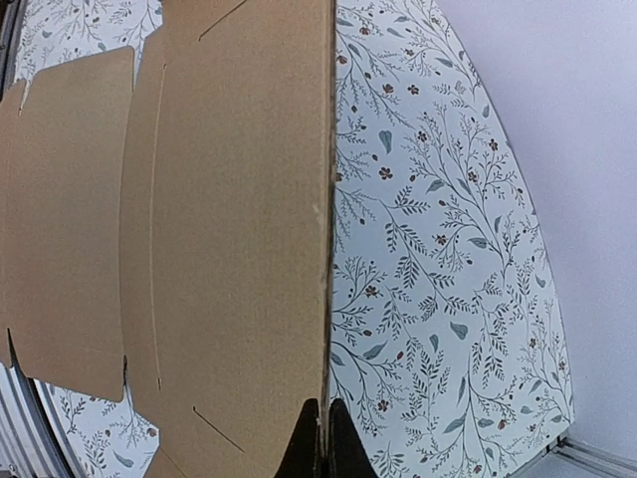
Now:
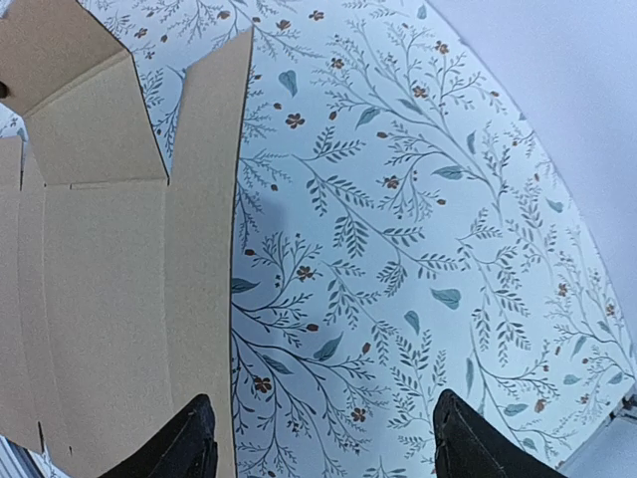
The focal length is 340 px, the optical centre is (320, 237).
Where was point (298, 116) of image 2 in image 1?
[388, 170]
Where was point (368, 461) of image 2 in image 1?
[380, 444]
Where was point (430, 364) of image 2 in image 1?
[438, 376]
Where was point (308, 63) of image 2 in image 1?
[401, 129]
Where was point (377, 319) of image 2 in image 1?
[412, 335]
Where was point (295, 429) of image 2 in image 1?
hidden
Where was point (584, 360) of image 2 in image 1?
[537, 398]
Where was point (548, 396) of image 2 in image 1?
[509, 419]
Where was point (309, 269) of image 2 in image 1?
[374, 289]
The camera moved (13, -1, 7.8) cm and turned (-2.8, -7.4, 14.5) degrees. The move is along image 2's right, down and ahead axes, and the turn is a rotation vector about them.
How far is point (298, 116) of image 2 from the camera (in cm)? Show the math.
Match in image 1: (388, 170)
Lens distortion: small
Without the rotation = (388, 170) rotated by (2.8, 7.4, -14.5) degrees = (414, 129)
Disparity in x = 414 - 298 = 116 px
Pixels from centre = 414 - 320 = 94 px
Depth = (focal length × move right - pixels from centre × move ahead) / disparity = (340 × 13 - 94 × 7.8) / 116 = (4420 - 733.2) / 116 = 3686.8 / 116 = 31.8 cm
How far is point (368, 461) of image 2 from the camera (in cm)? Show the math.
Match in image 1: (380, 444)
Lens distortion: too large to triangulate
Depth by eye ≈ 26.9 cm
